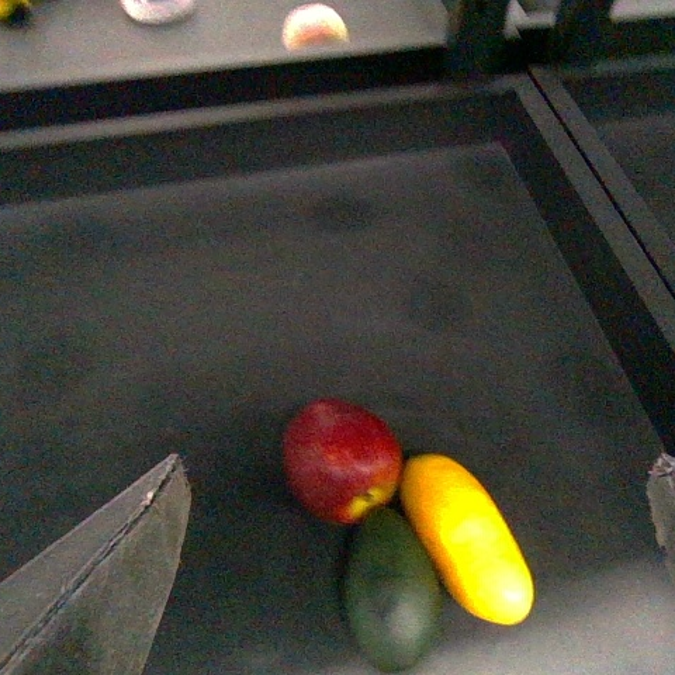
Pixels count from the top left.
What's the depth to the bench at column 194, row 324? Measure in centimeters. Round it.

Approx. 51 centimeters

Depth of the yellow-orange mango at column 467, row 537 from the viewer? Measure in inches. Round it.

Approx. 14 inches

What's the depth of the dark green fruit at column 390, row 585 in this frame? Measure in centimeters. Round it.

Approx. 34 centimeters

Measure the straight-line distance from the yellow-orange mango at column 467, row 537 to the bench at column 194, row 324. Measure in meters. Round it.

Approx. 0.31 meters

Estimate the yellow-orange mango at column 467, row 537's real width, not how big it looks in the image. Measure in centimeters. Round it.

Approx. 5 centimeters

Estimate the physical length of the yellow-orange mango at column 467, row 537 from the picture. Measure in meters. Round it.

Approx. 0.12 meters

